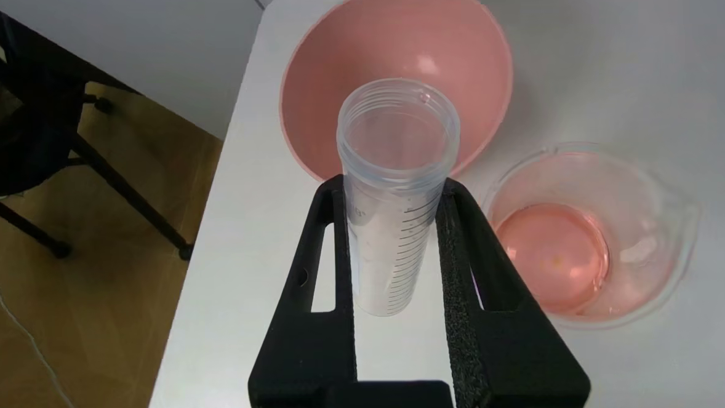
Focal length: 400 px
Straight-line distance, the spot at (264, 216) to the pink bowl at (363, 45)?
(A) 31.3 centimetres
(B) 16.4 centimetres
B
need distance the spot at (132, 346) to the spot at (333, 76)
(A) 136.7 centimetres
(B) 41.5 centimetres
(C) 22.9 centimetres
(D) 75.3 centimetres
A
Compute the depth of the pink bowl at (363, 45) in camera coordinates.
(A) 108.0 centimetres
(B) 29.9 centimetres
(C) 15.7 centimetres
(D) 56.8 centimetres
B
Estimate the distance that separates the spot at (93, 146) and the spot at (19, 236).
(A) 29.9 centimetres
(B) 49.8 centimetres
B
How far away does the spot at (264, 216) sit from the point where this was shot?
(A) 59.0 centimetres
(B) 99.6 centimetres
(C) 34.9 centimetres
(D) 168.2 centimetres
C
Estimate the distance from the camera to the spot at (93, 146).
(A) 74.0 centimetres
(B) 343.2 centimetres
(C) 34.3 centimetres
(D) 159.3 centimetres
D
